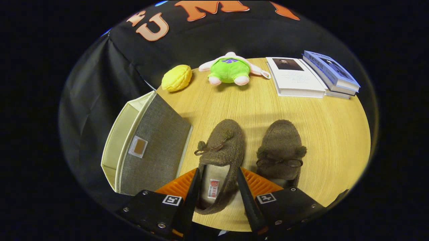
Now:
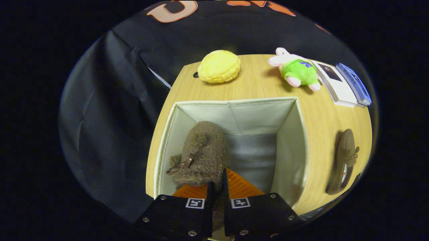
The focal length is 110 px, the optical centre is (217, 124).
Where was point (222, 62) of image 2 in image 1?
[172, 74]
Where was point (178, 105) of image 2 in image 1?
[129, 103]
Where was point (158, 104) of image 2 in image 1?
hidden
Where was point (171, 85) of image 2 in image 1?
hidden
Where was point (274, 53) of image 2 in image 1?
hidden
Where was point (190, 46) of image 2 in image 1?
[171, 62]
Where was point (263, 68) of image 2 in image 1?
hidden
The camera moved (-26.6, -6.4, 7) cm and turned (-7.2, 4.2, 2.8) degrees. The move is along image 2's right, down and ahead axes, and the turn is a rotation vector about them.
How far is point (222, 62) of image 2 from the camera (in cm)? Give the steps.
In image 1: (172, 74)
Lens distortion: too large to triangulate
Depth by eye ≈ 30.6 cm
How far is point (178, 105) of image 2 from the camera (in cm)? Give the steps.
In image 1: (129, 103)
Lens distortion: too large to triangulate
Depth by eye ≈ 17.2 cm
